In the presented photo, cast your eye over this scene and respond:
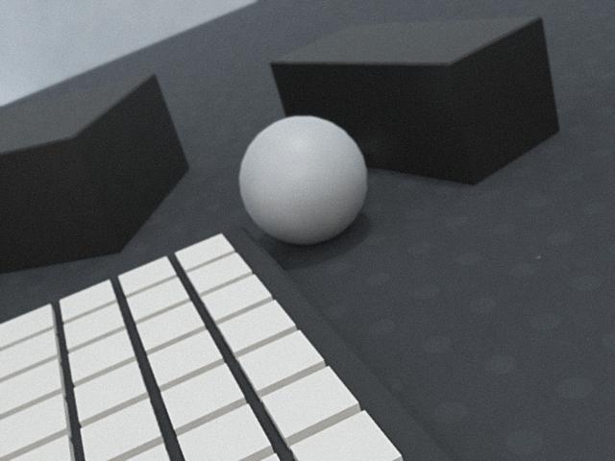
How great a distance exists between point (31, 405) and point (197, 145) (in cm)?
24.7

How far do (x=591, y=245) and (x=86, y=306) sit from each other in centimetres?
14.6

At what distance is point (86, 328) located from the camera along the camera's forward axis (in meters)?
0.219

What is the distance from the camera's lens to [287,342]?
0.183 m

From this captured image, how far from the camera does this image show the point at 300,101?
336 millimetres

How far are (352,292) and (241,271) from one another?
0.033 meters

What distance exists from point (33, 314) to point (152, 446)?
0.303 feet

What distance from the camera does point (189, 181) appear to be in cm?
36.9

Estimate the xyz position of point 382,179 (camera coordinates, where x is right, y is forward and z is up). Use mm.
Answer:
(29, 304, 20)

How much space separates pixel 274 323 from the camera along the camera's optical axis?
193 mm

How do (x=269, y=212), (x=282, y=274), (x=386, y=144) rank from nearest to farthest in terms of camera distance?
(x=282, y=274) < (x=269, y=212) < (x=386, y=144)

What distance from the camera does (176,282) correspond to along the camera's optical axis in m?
0.230

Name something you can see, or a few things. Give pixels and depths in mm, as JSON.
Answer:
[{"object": "ball", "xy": [303, 180], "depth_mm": 243}]

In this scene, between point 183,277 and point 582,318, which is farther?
point 183,277

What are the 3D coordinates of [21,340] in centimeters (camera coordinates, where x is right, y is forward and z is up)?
(-8.2, 22.6, -3.2)

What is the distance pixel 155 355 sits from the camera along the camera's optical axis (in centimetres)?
19.5

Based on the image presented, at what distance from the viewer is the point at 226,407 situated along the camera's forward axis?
0.548 ft

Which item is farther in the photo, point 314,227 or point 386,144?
point 386,144
